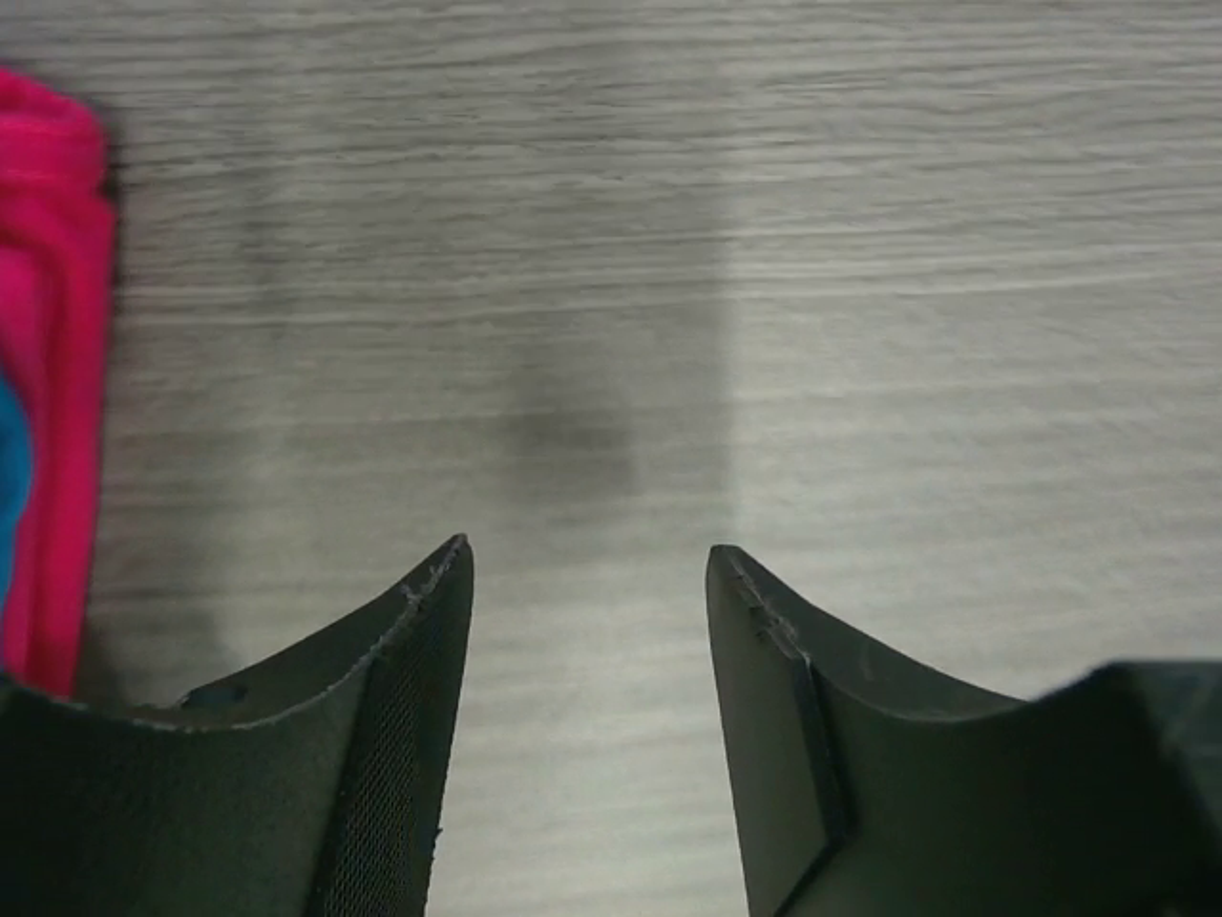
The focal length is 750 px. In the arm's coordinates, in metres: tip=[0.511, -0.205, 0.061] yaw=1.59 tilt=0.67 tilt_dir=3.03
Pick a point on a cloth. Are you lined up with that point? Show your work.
Cloth: pixel (58, 224)
Going straight down, the gripper lands at: (582, 509)
Offset right in the image: about -0.100 m
Offset up in the image: about 0.063 m
Image right, in the arm's axes = (cos(yaw), sin(yaw)) = (cos(1.59), sin(1.59)) = (-0.019, 1.000)
Image up, in the arm's axes = (-sin(yaw), cos(yaw)) = (-1.000, -0.019)
Move = offset right * image right + offset up * image up = -0.100 * (-0.019, 1.000) + 0.063 * (-1.000, -0.019) = (-0.061, -0.101) m
Target = tip + move = (0.511, -0.205) + (-0.061, -0.101) = (0.450, -0.306) m
Length of the move = sqrt((-0.061)^2 + (-0.101)^2) = 0.118 m
Lined up (within 0.02 m)? 0.118 >= 0.02, so no
